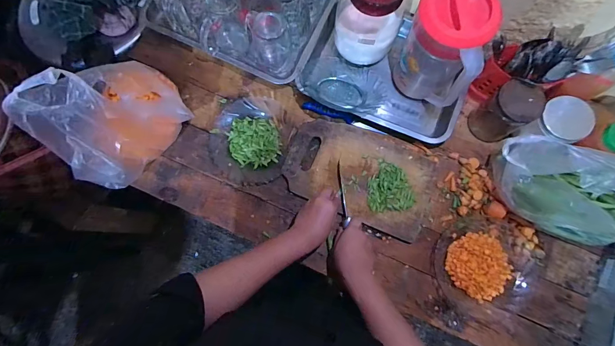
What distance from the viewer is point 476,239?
0.646 m

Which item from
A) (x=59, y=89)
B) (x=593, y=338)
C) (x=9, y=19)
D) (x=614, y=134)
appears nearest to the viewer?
(x=59, y=89)

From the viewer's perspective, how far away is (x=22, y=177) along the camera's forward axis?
824 mm

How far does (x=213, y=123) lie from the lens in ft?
2.382

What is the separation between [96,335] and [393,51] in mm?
1514

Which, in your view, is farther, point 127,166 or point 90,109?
point 127,166

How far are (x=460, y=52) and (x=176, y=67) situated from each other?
22.71 inches

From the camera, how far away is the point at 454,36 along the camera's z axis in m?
0.513

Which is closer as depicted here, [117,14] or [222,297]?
[222,297]

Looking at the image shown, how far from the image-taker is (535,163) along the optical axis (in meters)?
0.606

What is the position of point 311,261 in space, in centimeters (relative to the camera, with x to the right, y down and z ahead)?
(0.8, 17.9, 66.1)

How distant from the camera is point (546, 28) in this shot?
62.1cm

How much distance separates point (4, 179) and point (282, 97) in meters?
0.701

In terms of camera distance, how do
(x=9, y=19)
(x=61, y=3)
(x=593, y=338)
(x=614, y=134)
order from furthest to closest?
(x=593, y=338), (x=9, y=19), (x=61, y=3), (x=614, y=134)

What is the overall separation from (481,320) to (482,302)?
0.106ft

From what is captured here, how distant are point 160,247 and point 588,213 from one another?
4.645ft

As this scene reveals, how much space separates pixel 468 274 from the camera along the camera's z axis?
0.630 m

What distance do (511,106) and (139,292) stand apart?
148.4 cm

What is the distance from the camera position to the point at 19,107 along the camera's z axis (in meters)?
0.501

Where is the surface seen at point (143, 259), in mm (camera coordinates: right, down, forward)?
(-690, 363, 1375)

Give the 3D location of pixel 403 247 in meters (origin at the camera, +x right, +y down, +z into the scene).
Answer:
(0.193, 0.151, 0.661)

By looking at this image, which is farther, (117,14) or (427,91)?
(117,14)

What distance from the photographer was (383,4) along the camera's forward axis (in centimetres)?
56.9
